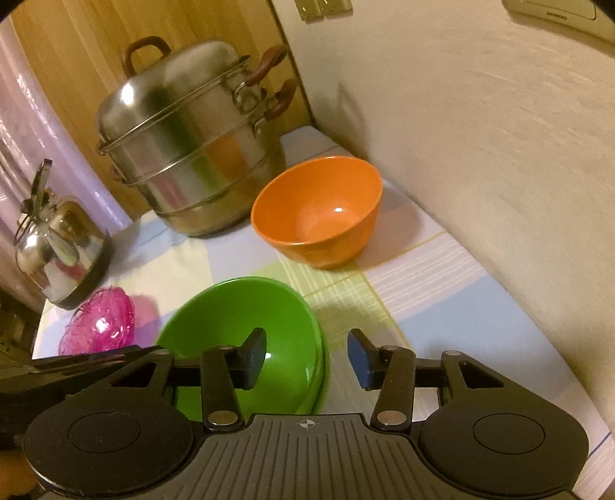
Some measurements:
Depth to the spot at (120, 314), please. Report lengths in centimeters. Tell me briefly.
The spot at (120, 314) appears at a camera distance of 34.9 centimeters.
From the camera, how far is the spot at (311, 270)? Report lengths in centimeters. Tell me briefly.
From where the picture was taken, the spot at (311, 270) is about 34.6 centimeters away.
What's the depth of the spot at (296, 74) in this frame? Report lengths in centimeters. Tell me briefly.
The spot at (296, 74) is at a depth of 53.4 centimeters.
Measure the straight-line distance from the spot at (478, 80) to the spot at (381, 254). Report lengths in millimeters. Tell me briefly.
Measured in 3D, the distance from the spot at (478, 80) to the spot at (381, 254) is 219 millimeters.
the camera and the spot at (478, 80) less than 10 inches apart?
Yep.
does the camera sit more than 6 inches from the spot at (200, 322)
Yep.
